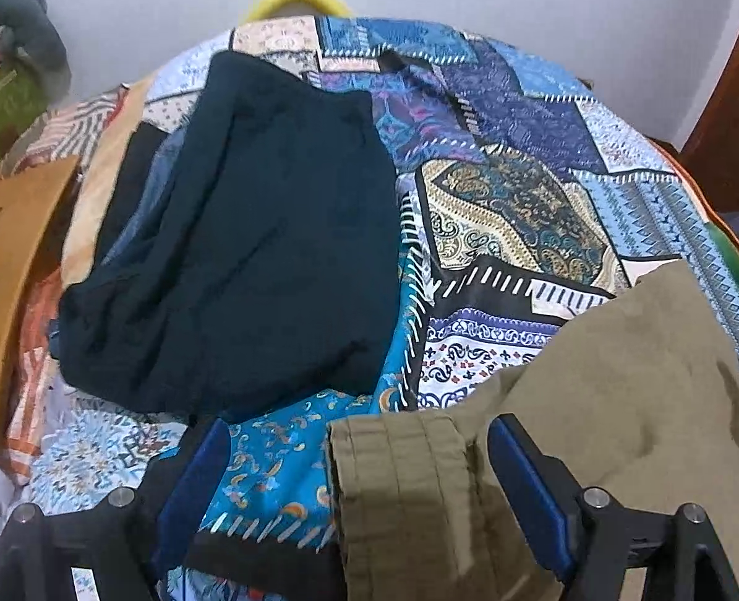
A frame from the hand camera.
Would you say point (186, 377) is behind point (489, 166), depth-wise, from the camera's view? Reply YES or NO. NO
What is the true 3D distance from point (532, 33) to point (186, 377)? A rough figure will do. Point (532, 33) and point (186, 377) are 1631 mm apart.
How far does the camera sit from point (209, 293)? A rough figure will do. The camera sees point (209, 293) at a depth of 248 mm.
